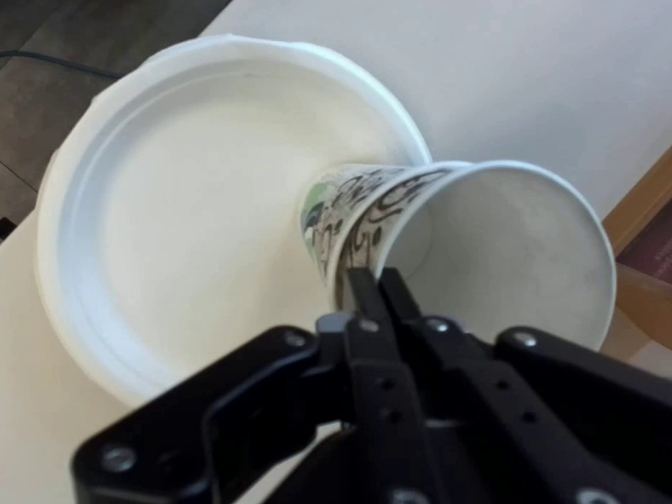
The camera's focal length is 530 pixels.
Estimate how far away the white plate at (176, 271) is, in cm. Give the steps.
Real size ≈ 21.3 cm
Edge pixels: (87, 373), (326, 49)
Apparent size = √((326 - 87)² + (373 - 49)²) = 403 px
Depth = focal length · real size / apparent size = 530 · 21.3 / 403 = 28.0 cm
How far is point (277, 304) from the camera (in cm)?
32.0
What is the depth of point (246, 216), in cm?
30.1
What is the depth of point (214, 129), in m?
0.28
